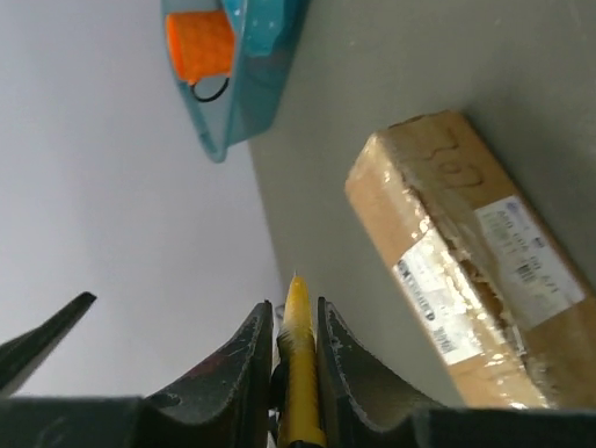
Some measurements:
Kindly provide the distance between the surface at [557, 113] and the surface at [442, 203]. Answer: ~82 millimeters
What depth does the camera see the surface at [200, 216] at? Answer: ~783 millimeters
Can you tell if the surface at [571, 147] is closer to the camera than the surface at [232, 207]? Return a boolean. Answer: true
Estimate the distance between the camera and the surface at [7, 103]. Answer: ~654 millimeters
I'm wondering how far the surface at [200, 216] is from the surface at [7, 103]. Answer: ~316 millimeters
